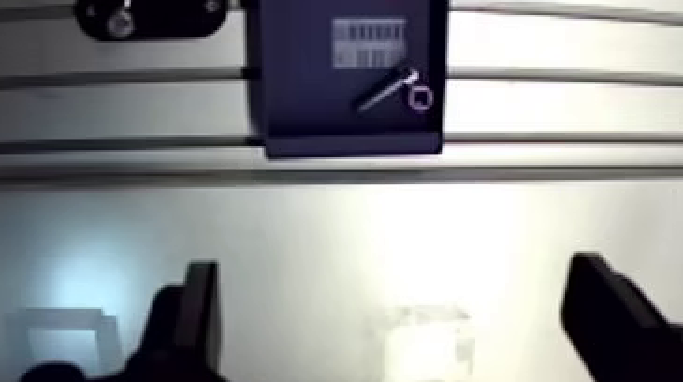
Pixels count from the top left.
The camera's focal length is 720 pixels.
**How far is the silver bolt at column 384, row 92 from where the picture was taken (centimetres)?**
49.8 cm

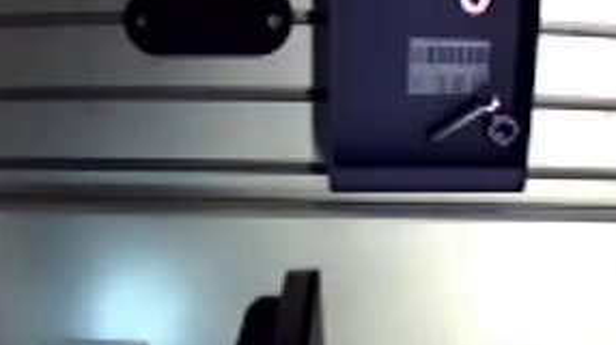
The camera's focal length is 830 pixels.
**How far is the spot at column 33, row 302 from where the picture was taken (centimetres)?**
57.6 cm

